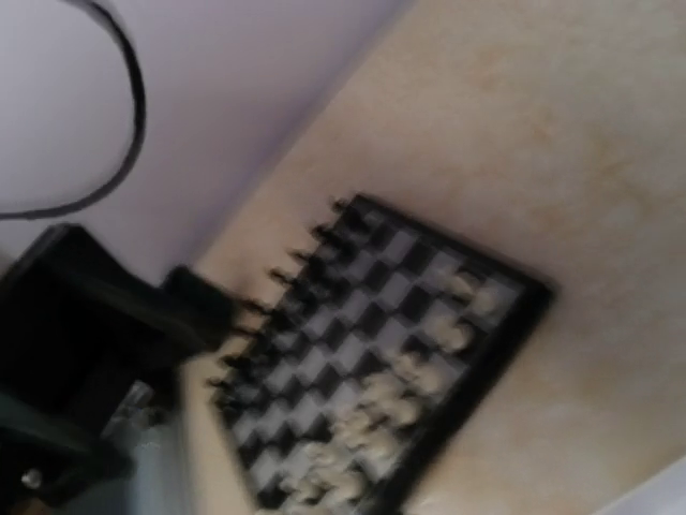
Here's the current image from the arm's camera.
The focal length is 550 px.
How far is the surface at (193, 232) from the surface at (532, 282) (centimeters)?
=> roughly 68.8 cm
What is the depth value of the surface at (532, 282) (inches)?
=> It's about 13.5 in away.
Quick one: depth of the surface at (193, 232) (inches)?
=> Roughly 36.1 in from the viewpoint.
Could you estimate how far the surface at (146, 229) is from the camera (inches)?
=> Approximately 35.0 in.
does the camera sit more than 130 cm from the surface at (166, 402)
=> no
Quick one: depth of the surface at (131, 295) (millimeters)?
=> Looks like 174 mm.
